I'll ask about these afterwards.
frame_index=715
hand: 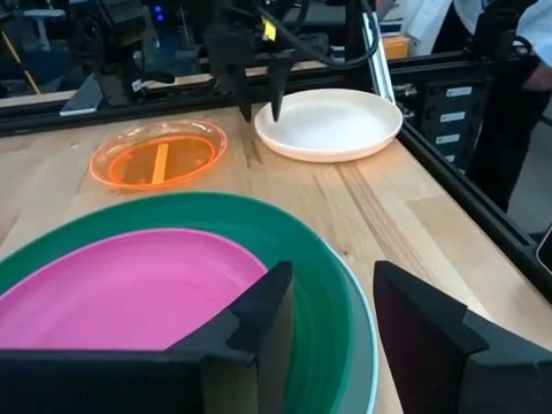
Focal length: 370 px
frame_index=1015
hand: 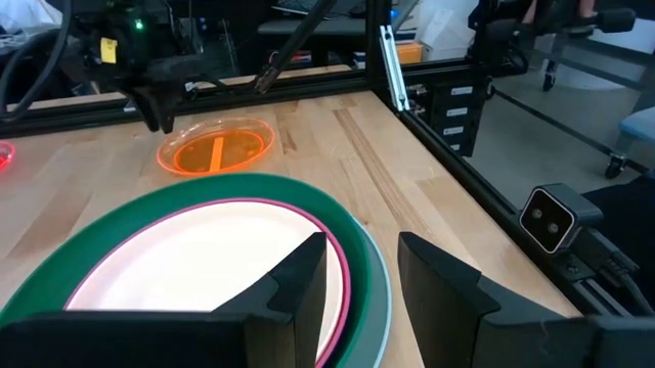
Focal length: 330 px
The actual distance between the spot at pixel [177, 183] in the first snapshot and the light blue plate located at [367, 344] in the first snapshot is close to 27.3 cm.
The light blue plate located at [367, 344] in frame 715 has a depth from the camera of 21.0 cm.
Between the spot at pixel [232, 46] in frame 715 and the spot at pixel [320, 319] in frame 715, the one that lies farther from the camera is the spot at pixel [232, 46] in frame 715.
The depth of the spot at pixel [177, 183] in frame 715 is 40.7 cm.
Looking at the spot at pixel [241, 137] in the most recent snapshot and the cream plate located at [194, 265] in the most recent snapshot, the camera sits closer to the cream plate located at [194, 265] in the most recent snapshot.
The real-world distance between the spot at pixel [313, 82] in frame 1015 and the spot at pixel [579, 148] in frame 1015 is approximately 194.5 cm.
